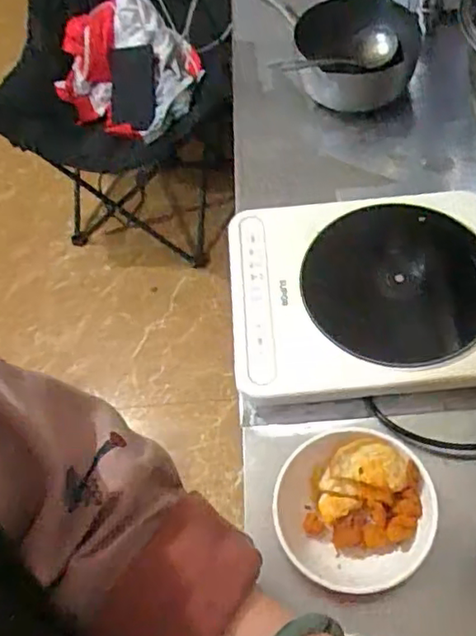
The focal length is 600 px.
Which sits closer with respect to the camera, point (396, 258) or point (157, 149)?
point (396, 258)

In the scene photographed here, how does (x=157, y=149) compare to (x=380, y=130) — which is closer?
(x=380, y=130)

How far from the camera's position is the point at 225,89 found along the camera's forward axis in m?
1.344

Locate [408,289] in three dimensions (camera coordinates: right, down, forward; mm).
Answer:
(187, -31, 648)

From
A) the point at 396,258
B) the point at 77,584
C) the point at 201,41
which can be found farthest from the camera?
the point at 201,41

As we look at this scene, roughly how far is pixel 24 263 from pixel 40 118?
414mm

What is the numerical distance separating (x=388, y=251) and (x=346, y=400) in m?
0.174

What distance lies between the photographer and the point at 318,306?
0.653 meters

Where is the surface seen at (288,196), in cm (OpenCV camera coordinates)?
(6.3, -14.9, 74.8)

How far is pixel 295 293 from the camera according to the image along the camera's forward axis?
0.664 metres

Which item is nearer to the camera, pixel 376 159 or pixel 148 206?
pixel 376 159

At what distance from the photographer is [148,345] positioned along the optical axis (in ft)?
5.013

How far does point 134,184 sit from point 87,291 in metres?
0.308

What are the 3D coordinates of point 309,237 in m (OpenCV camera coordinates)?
(0.082, -0.091, 0.687)

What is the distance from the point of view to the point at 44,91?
148.3cm

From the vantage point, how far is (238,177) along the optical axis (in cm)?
81.6

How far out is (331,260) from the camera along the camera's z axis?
0.670m

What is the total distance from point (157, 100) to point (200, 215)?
13.73 inches

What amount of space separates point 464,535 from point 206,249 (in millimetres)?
1179

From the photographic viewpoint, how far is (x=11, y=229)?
1.831 m

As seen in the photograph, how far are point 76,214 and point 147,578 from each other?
150.4cm

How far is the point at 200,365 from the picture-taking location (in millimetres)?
1465

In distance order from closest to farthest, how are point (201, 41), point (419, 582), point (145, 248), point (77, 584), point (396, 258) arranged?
point (77, 584) < point (419, 582) < point (396, 258) < point (201, 41) < point (145, 248)
